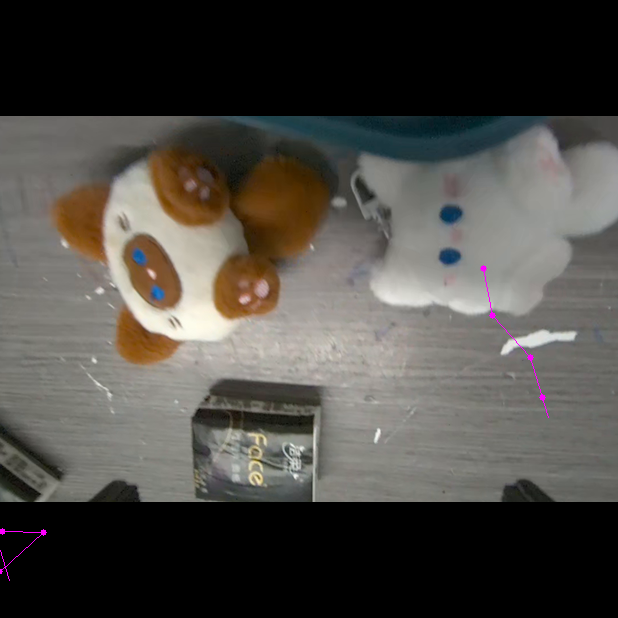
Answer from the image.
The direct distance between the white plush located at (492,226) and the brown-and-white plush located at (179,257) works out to 11.8 centimetres.
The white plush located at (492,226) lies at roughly 12.4 centimetres from the camera.
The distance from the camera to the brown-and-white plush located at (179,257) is 15.5 centimetres.
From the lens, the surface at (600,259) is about 15.9 centimetres away.
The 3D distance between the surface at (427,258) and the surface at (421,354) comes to 6.5 centimetres.
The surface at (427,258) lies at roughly 13.6 centimetres from the camera.
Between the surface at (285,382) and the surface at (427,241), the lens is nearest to the surface at (427,241).
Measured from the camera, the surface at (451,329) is 18.1 centimetres away.
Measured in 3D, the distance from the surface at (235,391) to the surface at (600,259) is 18.7 centimetres.
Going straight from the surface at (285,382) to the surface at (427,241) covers 10.9 centimetres.
